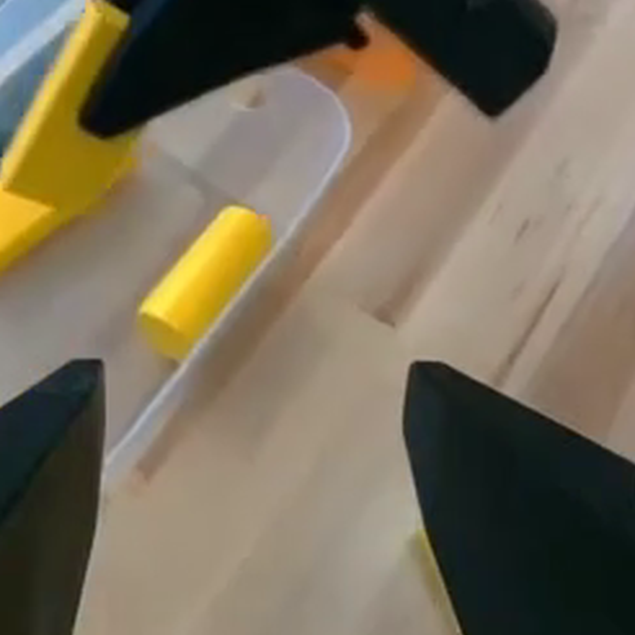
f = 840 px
Query: How far should the jaws open to grab the yellow bar block at (184, 303)?
Result: Probably around 26 mm.
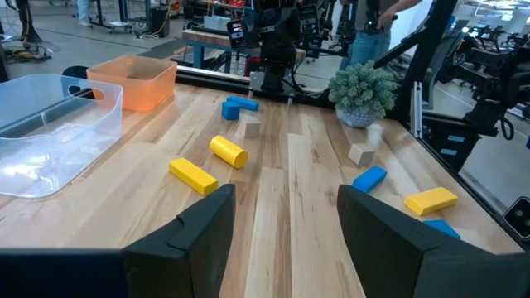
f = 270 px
Query: How far should the jaws open to grab the tan block at (361, 154)?
Result: Probably around 42 mm.
